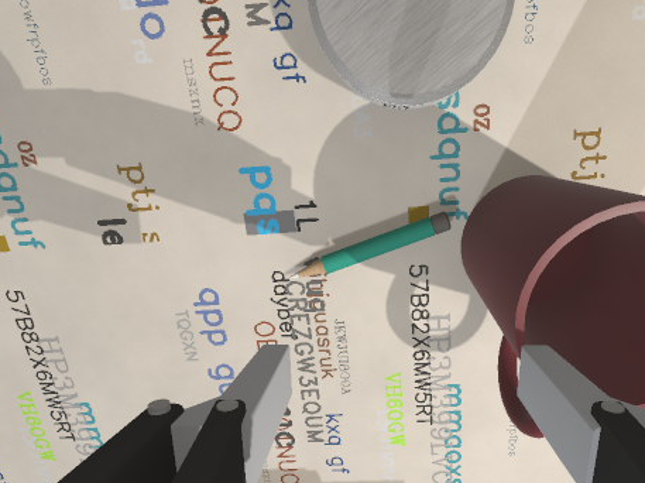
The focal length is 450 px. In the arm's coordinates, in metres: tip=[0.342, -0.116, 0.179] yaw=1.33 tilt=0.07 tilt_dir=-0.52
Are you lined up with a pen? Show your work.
Pen: pixel (378, 245)
Going straight down, the gripper lands at: (396, 272)
Gap right in the picture ≈ -0.010 m
Gap up in the picture ≈ 0.018 m
Picture right, in the arm's axes = (cos(yaw), sin(yaw)) = (cos(1.33), sin(1.33)) = (0.238, 0.971)
Picture up, in the arm's axes = (-sin(yaw), cos(yaw)) = (-0.971, 0.238)
Move = gap right · picture right + gap up · picture up = -0.010 · (0.238, 0.971) + 0.018 · (-0.971, 0.238) = (-0.020, -0.005) m
Target = tip + move = (0.342, -0.116) + (-0.020, -0.005) = (0.322, -0.121) m
Length of the move = √((-0.020)² + (-0.005)²) = 0.021 m
Lined up (within 0.02 m)? 0.021 ≥ 0.02, so no
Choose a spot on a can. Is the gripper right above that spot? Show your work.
Can: pixel (410, 27)
Going straight down, the gripper lands at: (396, 272)
Gap right in the picture ≈ 0.002 m
Gap up in the picture ≈ 0.113 m
Picture right, in the arm's axes = (cos(yaw), sin(yaw)) = (cos(1.33), sin(1.33)) = (0.238, 0.971)
Picture up, in the arm's axes = (-sin(yaw), cos(yaw)) = (-0.971, 0.238)
Move = gap right · picture right + gap up · picture up = 0.002 · (0.238, 0.971) + 0.113 · (-0.971, 0.238) = (-0.109, 0.029) m
Target = tip + move = (0.342, -0.116) + (-0.109, 0.029) = (0.233, -0.087) m
Length of the move = √((-0.109)² + 0.029²) = 0.113 m
Lined up (within 0.02 m)? 0.113 ≥ 0.02, so no
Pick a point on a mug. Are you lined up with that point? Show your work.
Mug: pixel (607, 287)
Going straight down, the gripper lands at: (396, 272)
Gap right in the picture ≈ 0.102 m
Gap up in the picture ≈ 0.003 m
Picture right, in the arm's axes = (cos(yaw), sin(yaw)) = (cos(1.33), sin(1.33)) = (0.238, 0.971)
Picture up, in the arm's axes = (-sin(yaw), cos(yaw)) = (-0.971, 0.238)
Move = gap right · picture right + gap up · picture up = 0.102 · (0.238, 0.971) + 0.003 · (-0.971, 0.238) = (0.021, 0.100) m
Target = tip + move = (0.342, -0.116) + (0.021, 0.100) = (0.363, -0.016) m
Length of the move = √(0.021² + 0.100²) = 0.102 m
Lined up (within 0.02 m)? 0.102 ≥ 0.02, so no
